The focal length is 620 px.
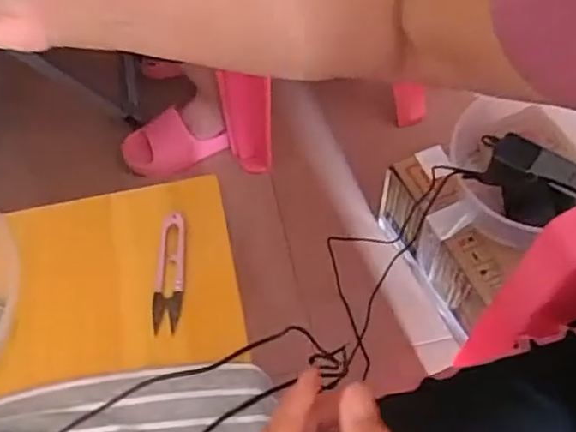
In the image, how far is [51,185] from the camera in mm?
1279

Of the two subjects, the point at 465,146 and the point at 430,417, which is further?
the point at 465,146

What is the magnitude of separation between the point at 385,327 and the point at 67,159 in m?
0.72

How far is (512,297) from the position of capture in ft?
2.01

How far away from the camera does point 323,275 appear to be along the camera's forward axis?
1.20 m

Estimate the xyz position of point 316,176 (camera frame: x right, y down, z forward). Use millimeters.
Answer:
(55, -77, 1192)

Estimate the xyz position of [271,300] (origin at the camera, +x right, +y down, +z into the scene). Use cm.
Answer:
(-3.2, 16.0, 118.1)

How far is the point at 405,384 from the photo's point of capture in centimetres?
96.0

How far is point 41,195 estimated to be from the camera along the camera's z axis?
1.28 meters

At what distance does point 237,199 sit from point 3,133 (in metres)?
0.45

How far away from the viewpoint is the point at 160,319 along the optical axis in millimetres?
489

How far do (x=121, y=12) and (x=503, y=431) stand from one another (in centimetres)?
38.6

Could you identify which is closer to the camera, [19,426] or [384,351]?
[19,426]

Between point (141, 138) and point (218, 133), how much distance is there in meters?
0.14

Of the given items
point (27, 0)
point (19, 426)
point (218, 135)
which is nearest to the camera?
point (27, 0)

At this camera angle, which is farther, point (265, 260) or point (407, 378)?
point (265, 260)

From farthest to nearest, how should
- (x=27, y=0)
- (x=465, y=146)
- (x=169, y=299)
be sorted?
1. (x=465, y=146)
2. (x=169, y=299)
3. (x=27, y=0)

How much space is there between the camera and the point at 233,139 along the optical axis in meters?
1.19

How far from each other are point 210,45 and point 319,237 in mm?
846

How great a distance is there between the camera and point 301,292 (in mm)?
1189

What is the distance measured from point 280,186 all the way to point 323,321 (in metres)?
0.27

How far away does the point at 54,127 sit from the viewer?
1202 millimetres

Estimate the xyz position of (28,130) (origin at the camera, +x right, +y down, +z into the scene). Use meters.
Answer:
(-0.492, -0.162, 1.182)
